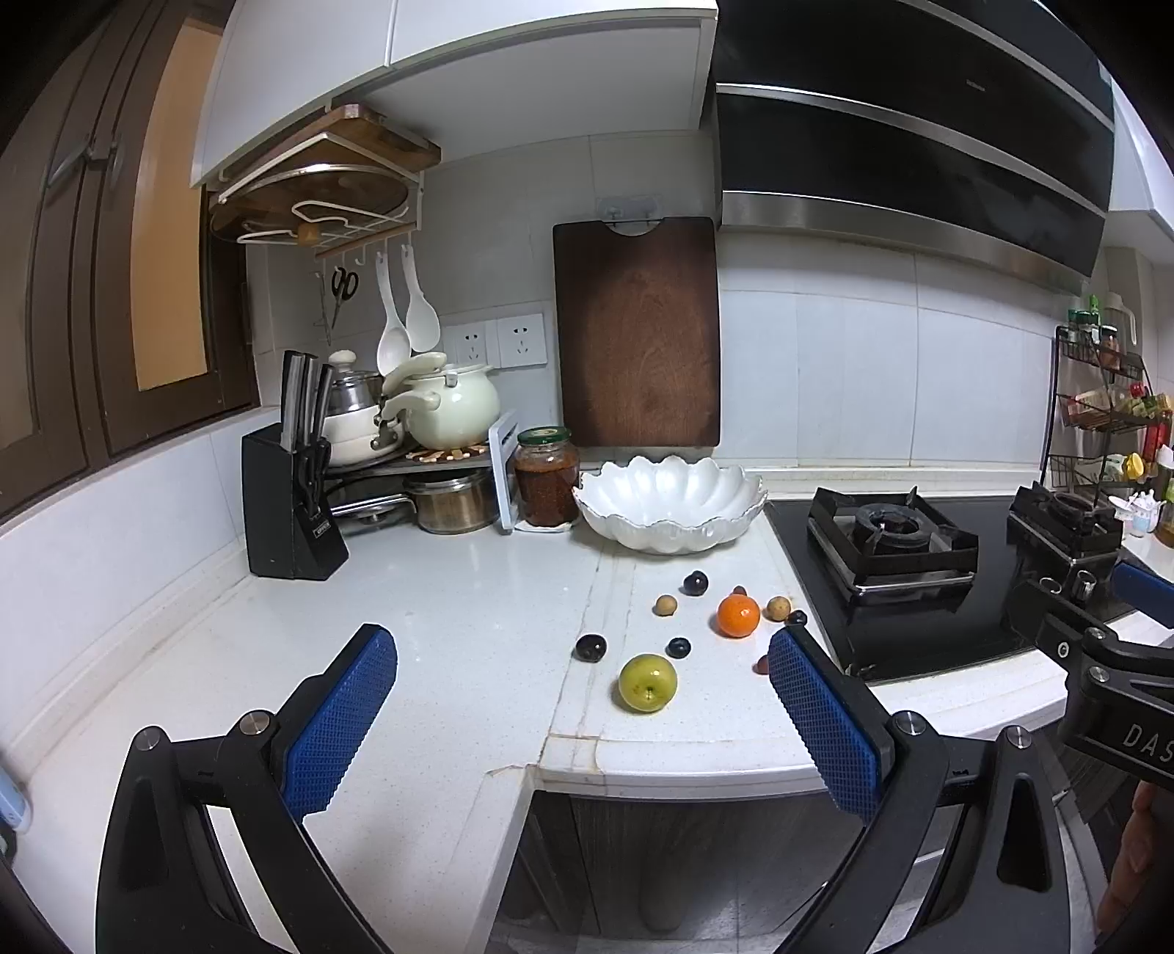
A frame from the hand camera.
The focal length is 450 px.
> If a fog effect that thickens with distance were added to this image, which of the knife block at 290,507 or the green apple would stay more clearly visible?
The green apple.
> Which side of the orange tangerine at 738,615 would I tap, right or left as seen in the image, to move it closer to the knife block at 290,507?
Right.
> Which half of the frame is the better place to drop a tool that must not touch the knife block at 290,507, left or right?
Right.
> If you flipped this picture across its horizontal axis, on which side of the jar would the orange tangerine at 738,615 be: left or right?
Right.
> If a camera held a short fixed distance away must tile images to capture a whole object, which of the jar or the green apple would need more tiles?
The jar.
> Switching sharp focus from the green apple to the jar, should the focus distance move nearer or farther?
Farther.
